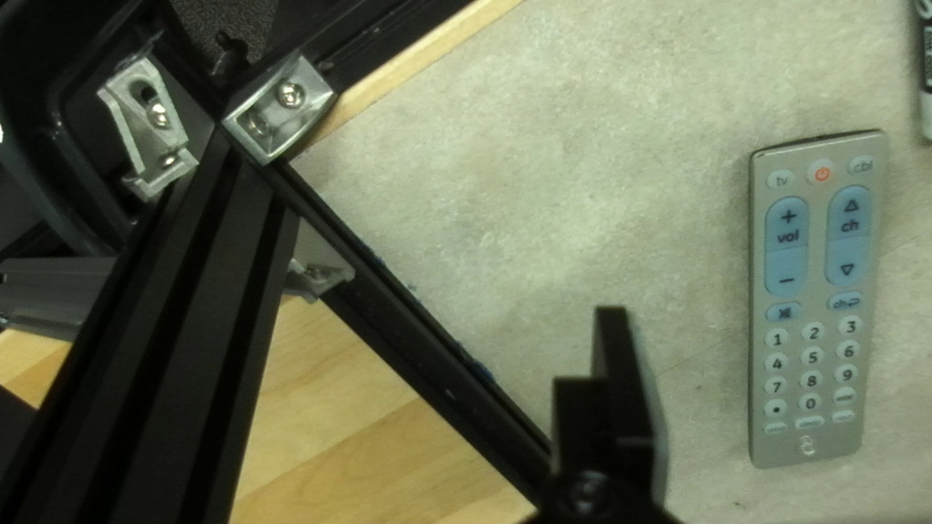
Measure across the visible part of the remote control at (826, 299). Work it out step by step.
True size ≈ 4.8 cm
Opposite edges: (752, 299), (873, 299)
Size in the image = 873 − 752 = 121 px
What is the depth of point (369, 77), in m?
0.29
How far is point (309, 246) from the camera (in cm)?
29.9
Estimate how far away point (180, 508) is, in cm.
18.2
